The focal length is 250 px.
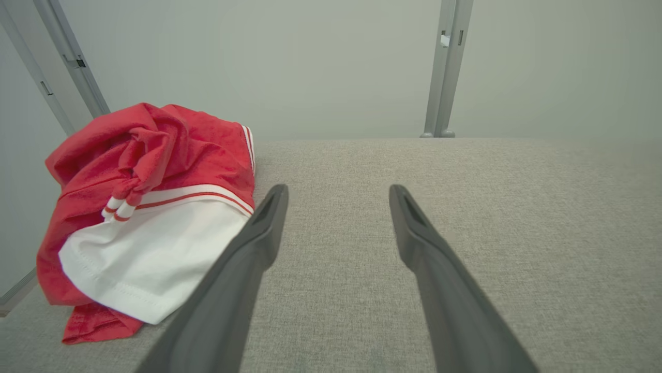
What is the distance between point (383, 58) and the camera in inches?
25.42

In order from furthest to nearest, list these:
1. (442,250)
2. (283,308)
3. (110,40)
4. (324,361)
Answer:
(110,40)
(283,308)
(324,361)
(442,250)

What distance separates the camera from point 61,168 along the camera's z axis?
0.185 metres

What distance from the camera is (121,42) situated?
0.661 meters

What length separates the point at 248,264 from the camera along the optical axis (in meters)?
0.071

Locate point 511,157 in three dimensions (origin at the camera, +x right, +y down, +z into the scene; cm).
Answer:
(24.9, -2.6, 34.8)

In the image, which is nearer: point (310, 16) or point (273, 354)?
point (273, 354)

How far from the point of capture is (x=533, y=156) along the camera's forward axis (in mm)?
349

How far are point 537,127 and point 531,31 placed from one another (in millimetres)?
265

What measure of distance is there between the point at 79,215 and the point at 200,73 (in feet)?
2.105

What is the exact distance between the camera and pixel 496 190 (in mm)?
283

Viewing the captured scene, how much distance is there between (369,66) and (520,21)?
367mm

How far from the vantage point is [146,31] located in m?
0.644

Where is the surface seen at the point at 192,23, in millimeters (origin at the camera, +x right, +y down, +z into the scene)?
(-362, -390, 629)

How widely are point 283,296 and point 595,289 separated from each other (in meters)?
0.239

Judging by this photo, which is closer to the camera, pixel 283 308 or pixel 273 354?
pixel 273 354

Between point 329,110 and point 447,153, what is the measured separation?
16.85 inches

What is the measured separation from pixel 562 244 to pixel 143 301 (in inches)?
13.81

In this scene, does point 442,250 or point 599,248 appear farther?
point 599,248

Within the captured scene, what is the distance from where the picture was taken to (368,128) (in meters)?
0.748

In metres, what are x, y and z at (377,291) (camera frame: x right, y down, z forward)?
(0.035, 0.090, 0.196)

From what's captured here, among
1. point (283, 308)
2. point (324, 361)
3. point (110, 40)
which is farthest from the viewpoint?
point (110, 40)

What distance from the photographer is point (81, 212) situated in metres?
0.169
